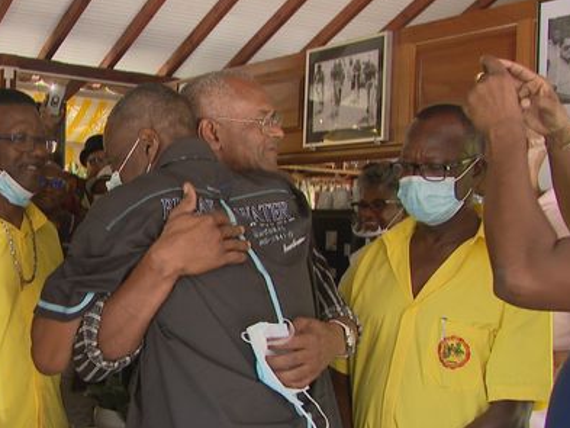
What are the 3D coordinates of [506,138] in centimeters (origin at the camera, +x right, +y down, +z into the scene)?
(37, -13, 134)

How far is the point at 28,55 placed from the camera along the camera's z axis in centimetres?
832

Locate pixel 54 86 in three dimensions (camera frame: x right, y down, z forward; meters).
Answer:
(-2.35, -1.30, 7.93)

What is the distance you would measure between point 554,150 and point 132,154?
35.6 inches

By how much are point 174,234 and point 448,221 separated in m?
0.88

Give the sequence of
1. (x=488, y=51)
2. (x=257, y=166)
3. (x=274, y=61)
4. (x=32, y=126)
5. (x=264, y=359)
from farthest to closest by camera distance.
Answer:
(x=274, y=61) > (x=488, y=51) > (x=32, y=126) > (x=257, y=166) > (x=264, y=359)

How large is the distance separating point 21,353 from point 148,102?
765mm

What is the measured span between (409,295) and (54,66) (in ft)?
23.1

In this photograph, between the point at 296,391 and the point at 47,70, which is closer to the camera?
the point at 296,391

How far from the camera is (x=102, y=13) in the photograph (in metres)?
8.12

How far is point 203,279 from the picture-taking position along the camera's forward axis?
146 cm

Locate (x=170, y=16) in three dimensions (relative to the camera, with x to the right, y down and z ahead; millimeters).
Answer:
(-1221, -2103, 8369)

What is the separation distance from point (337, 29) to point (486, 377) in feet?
25.0

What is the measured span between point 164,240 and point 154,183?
0.42ft

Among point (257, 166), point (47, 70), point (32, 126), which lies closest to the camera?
point (257, 166)

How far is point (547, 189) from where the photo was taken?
3.06 m

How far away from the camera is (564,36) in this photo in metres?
3.36

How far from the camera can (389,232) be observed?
2.13 meters

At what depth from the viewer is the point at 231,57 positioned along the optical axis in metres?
9.13

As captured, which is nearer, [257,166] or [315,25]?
[257,166]

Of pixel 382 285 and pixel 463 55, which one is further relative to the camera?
pixel 463 55

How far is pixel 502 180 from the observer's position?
131 centimetres

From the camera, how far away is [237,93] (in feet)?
5.90
